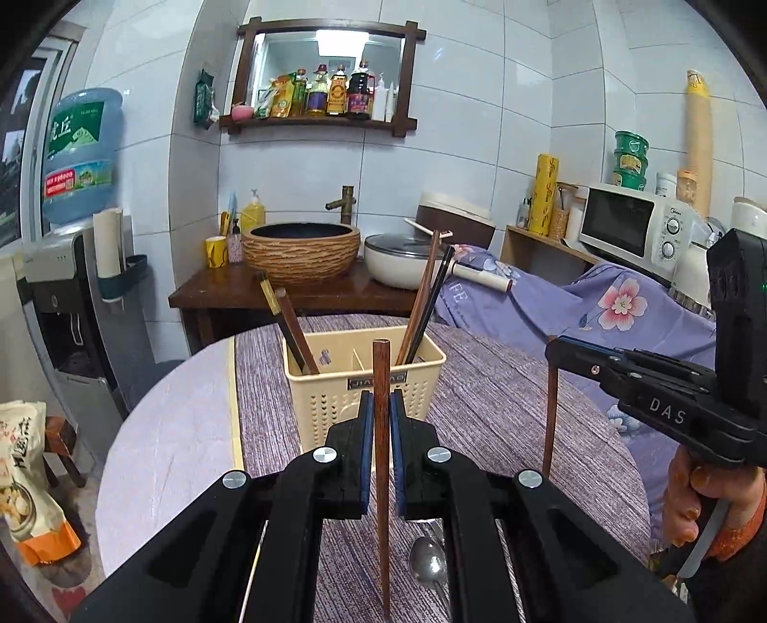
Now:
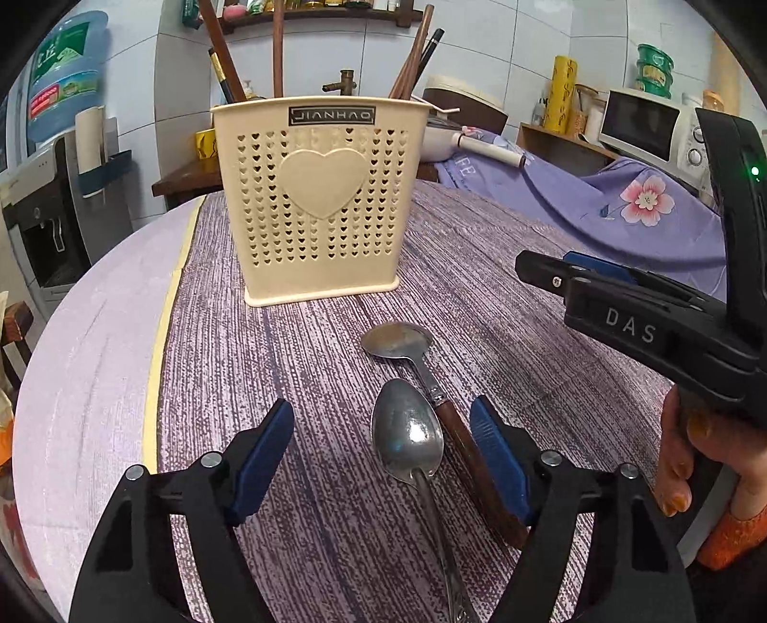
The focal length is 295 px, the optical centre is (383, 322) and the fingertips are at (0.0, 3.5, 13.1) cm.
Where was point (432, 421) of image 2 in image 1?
[443, 559]
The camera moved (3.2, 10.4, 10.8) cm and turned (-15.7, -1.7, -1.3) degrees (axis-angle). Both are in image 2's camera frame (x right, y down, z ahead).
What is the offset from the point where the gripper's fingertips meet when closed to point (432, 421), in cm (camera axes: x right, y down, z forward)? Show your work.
Same point in image 1: (443, 559)
Lens distortion: too large to triangulate
Estimated depth ≈ 14.1 cm
Right of the camera ≈ 2.5 cm
Down from the camera ≈ 5.0 cm
From the fingertips = (right, down, depth) - fingertips = (2.5, 5.0, 14.1) - (0.0, 3.5, 13.1) = (2.5, 1.5, 1.0) cm
Would closing now pinch that exact spot? maybe
